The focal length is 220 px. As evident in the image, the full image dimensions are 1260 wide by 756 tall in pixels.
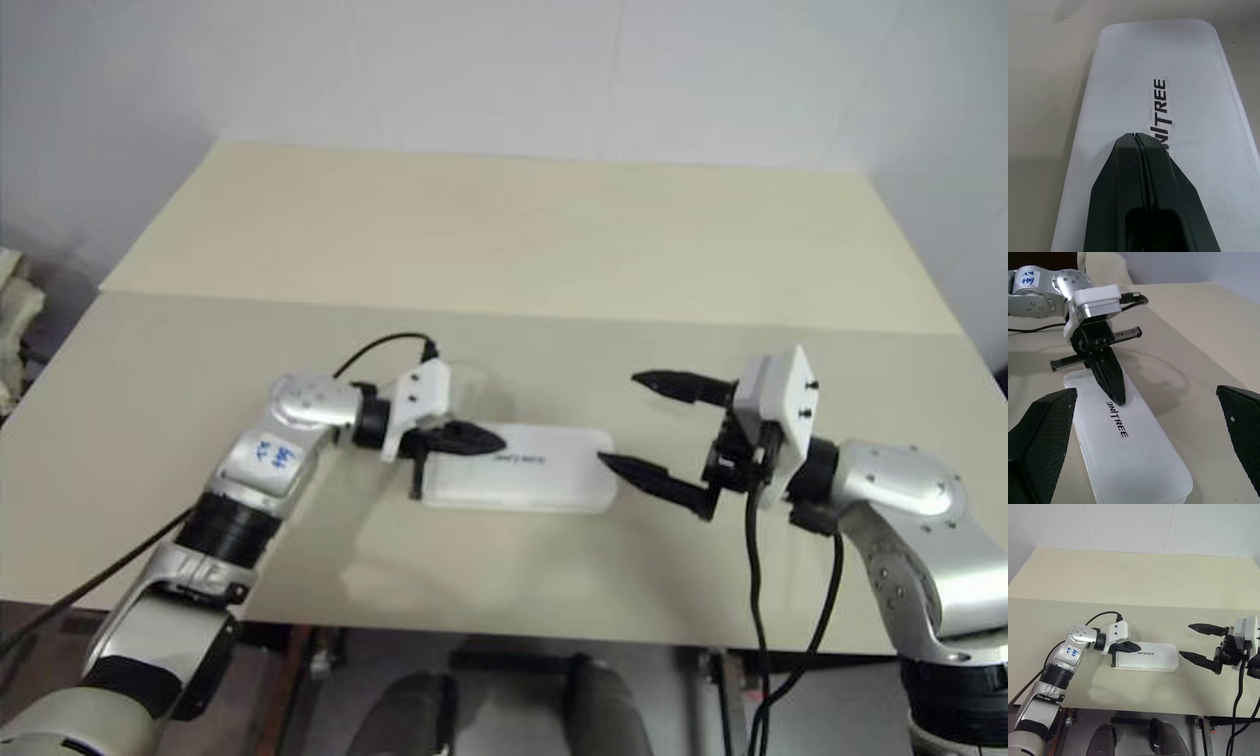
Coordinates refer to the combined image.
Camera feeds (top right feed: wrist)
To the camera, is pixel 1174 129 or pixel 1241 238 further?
pixel 1174 129

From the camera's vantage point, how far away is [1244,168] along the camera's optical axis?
0.093m

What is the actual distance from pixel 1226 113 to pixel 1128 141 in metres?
0.054

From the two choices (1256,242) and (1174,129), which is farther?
(1174,129)

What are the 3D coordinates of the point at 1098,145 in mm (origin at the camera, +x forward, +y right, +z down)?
(105, -17, 9)

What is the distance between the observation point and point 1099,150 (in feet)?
0.335

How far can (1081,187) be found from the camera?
90 mm

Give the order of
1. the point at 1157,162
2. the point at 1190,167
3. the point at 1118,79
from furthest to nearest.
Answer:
the point at 1118,79 > the point at 1190,167 > the point at 1157,162

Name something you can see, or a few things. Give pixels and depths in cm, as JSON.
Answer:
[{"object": "lid", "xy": [1160, 109], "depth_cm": 11.1}]

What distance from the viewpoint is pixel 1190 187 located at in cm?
6.7

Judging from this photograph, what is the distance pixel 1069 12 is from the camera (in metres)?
0.228

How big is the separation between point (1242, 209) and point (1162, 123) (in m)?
0.047

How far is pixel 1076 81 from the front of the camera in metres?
0.151

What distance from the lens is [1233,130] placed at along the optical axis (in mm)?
104

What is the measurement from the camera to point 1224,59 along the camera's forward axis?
0.434ft

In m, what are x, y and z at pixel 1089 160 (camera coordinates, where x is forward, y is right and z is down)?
(0.100, -0.020, 0.015)

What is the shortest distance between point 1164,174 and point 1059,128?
0.084 metres
